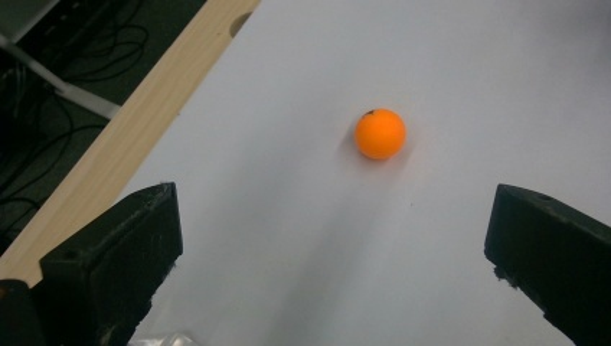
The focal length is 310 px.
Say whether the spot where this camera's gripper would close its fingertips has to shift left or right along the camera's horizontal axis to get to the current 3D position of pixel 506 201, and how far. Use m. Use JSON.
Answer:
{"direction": "right", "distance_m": 0.038}

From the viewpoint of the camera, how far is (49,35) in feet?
5.113

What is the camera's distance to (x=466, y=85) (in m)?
0.281

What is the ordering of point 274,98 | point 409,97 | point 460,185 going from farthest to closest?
1. point 274,98
2. point 409,97
3. point 460,185

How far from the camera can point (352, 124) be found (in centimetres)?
28.6

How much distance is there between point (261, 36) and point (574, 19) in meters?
0.305

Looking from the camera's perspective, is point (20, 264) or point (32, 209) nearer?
point (20, 264)

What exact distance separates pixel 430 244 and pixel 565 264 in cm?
18.3

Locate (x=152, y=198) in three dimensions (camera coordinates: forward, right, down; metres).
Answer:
(0.077, -0.038, 0.006)

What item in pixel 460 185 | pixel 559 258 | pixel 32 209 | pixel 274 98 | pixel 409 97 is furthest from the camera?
pixel 32 209

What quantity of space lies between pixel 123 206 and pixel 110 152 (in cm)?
33.4

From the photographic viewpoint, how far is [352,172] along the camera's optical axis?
26.8cm

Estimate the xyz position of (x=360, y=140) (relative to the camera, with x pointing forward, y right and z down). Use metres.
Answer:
(0.244, 0.043, -0.025)

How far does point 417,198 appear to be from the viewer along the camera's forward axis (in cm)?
25.0

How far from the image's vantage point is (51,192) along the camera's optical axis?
3.895 ft

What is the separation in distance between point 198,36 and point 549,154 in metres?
0.398

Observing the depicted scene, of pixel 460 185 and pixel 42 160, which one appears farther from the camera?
pixel 42 160

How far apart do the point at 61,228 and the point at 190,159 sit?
0.161 meters

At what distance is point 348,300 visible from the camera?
23.0cm

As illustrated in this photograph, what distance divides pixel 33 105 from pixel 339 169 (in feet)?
5.588

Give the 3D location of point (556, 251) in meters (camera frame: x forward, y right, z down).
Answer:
(0.062, 0.050, 0.016)

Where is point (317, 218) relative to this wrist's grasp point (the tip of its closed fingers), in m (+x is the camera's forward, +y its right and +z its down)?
(0.144, 0.000, 0.030)

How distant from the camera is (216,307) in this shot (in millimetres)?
244

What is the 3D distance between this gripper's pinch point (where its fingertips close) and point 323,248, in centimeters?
14.4

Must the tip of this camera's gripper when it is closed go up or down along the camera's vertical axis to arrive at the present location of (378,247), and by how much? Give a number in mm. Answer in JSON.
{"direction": "down", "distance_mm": 49}

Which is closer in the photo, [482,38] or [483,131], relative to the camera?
[483,131]

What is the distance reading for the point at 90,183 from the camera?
341mm
